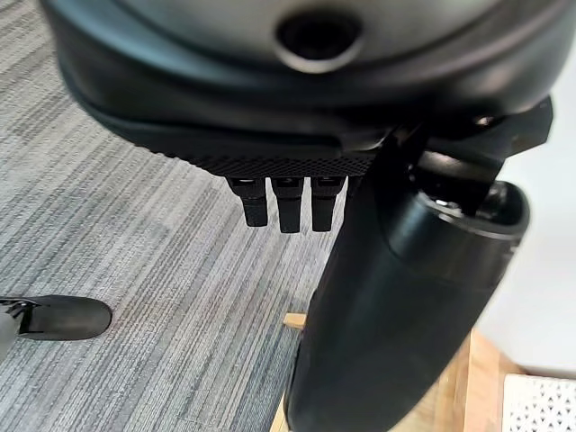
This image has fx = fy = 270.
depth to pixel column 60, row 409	43 centimetres
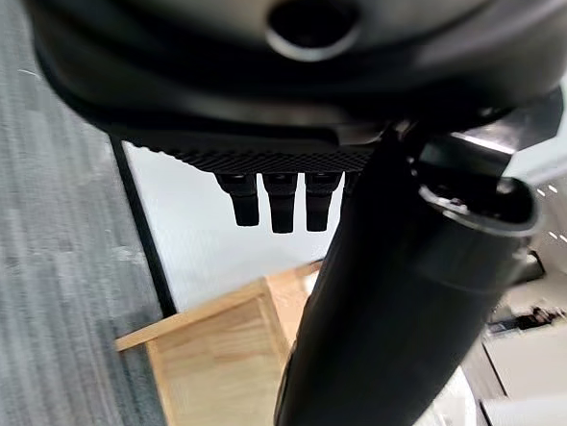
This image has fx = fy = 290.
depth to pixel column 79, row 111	6 centimetres
